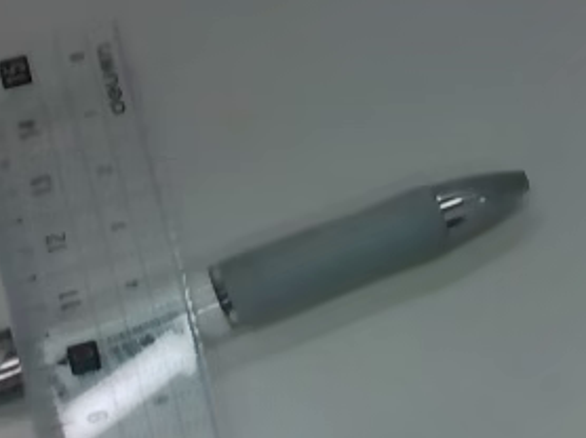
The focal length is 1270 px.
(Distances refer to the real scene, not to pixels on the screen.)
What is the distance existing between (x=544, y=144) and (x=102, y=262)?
0.080 m

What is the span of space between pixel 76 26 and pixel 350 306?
0.240 feet

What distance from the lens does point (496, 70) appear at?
0.751 ft

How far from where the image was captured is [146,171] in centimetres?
22.7

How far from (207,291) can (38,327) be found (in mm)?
30

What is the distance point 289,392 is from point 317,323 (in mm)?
13

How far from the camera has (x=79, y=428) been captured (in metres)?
0.218

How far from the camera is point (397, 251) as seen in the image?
21.3 cm

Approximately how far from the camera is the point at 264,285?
0.701 feet

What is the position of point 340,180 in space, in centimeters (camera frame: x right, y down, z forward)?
(0.8, -0.7, 22.7)

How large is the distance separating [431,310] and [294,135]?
4.1 cm

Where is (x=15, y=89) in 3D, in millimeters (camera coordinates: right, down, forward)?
(-49, -23, 235)

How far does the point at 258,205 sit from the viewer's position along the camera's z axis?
22.8 centimetres

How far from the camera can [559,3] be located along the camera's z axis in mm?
231

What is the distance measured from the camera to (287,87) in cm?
23.3

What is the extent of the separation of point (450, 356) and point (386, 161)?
3.7 centimetres

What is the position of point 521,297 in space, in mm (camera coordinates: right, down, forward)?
(39, 13, 216)

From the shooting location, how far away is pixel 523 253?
0.218m
